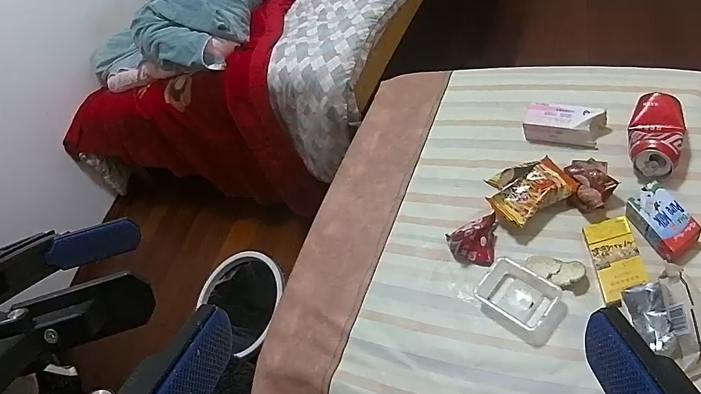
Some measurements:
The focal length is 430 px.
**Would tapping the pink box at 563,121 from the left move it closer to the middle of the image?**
no

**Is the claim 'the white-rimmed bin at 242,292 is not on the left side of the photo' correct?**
no

